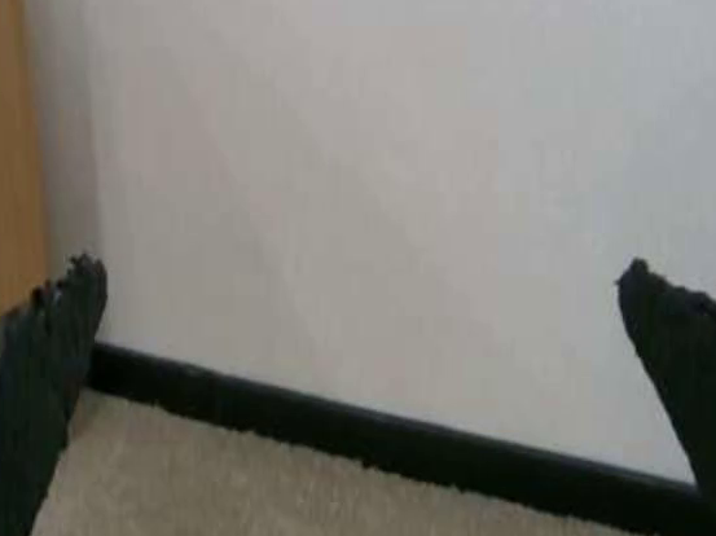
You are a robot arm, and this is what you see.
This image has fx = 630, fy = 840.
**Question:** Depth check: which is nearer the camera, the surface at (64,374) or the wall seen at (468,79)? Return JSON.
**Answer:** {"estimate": "surface at (64,374)"}

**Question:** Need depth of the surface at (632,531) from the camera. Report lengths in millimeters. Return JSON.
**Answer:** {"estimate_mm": 624}

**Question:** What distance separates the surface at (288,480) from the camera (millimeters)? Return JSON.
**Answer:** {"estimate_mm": 630}

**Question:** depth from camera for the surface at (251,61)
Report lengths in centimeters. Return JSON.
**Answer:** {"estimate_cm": 58.0}

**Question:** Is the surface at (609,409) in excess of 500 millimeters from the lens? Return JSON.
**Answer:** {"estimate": true}

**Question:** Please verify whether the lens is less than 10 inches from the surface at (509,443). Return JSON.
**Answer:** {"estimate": false}

